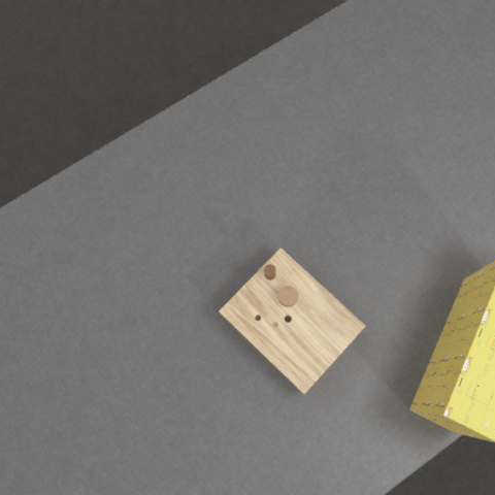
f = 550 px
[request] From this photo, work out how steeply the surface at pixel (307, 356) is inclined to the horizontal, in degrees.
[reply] 0
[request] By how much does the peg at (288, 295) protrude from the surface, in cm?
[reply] 1.5
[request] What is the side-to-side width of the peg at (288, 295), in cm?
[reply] 3.0
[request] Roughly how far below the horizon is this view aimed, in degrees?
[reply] 75
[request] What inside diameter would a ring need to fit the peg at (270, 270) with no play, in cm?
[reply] 1.8
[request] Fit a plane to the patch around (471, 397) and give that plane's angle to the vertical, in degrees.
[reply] 90
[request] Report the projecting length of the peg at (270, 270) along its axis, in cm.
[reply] 3.3
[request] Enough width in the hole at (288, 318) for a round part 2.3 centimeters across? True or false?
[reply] false
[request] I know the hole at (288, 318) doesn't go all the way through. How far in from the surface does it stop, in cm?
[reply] 2.2
